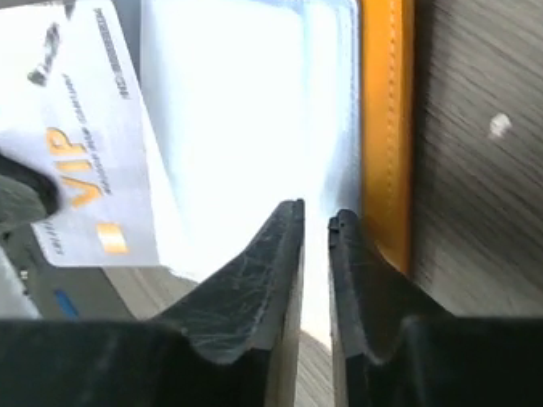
Query: hand lined up w/ the white credit card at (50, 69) to within 0.035m? Format: JSON
Result: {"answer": false}
Query: Estimate how much forward motion is left before the fingertips come level with the white credit card. Report lengths in m. Roughly is fine. Format: JSON
Result: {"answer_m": 0.05}
